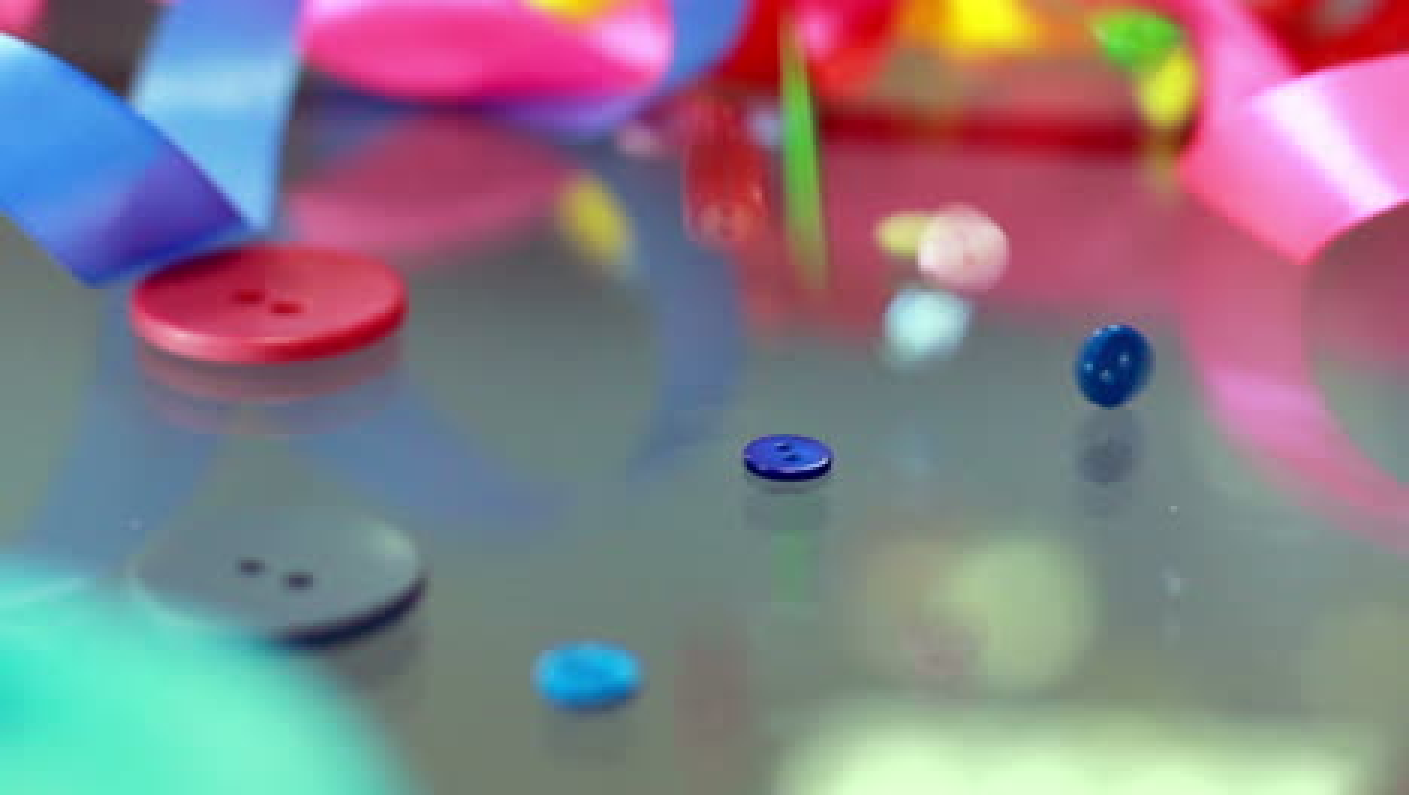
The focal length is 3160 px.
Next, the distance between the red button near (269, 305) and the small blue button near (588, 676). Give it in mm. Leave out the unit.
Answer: 74
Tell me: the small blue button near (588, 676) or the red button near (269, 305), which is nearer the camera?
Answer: small blue button
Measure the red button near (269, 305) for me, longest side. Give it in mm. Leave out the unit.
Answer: 27
